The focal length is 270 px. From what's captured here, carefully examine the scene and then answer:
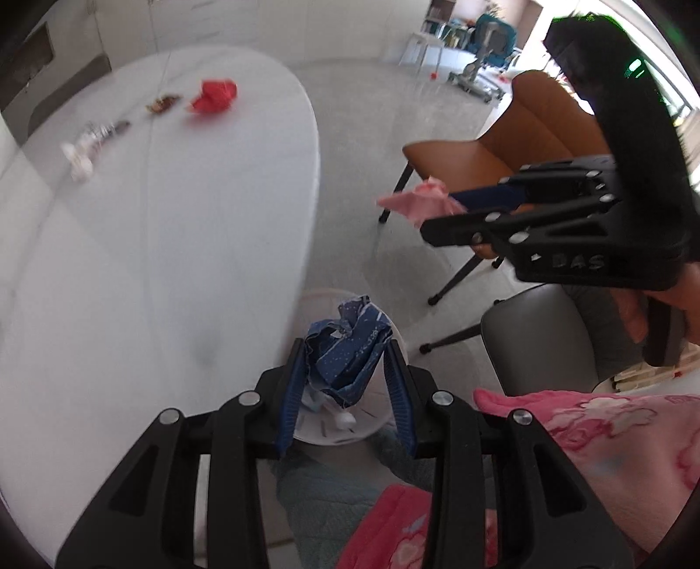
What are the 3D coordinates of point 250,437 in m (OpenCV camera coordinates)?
(-0.026, 0.042, 0.063)

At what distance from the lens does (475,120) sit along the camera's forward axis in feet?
5.805

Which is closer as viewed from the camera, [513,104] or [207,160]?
[207,160]

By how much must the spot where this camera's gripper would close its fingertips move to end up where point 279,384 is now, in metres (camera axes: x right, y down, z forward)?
(-0.022, -0.001, -0.046)

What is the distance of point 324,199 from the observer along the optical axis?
3.875 ft

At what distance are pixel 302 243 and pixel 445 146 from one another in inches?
31.48

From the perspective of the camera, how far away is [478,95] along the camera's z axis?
6.437 feet

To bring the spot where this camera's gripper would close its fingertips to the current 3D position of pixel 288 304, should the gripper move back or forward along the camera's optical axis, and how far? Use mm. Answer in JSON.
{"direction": "forward", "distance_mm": 74}

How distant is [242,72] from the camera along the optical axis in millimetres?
349

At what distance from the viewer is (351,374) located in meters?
0.108

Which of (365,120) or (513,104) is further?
(365,120)

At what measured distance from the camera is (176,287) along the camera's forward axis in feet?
0.647

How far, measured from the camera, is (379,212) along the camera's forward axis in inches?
46.90

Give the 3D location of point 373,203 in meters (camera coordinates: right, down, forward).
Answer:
(0.130, -0.377, 1.210)

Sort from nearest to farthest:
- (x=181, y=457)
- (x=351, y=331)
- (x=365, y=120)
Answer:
(x=181, y=457), (x=351, y=331), (x=365, y=120)

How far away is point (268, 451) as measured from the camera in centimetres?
6.3

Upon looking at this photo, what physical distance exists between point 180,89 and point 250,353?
485 mm

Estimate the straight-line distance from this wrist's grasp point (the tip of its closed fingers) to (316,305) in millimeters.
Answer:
347

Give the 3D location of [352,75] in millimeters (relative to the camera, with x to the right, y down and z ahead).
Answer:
(64, -1775, 1775)

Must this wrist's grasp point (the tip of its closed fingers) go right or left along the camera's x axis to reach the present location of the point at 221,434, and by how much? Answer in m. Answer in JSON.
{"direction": "left", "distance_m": 0.033}

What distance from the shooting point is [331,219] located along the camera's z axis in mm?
1146

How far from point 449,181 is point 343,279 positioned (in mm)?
539

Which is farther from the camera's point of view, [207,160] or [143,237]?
[207,160]

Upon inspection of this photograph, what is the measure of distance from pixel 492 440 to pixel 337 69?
2.600m

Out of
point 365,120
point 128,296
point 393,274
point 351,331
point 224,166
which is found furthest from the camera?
point 365,120

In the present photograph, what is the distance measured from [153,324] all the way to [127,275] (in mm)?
63

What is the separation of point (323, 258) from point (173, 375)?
36.16 inches
